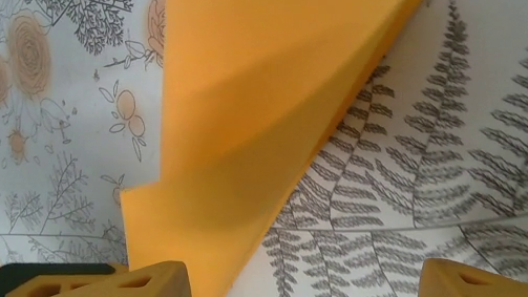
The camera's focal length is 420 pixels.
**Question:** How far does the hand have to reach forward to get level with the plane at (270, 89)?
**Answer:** Approximately 4.2 cm.

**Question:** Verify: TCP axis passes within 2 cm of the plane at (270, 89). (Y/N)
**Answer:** N.

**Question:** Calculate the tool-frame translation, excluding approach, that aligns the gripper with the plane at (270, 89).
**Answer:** 1.0 cm to the left / 3.0 cm up.

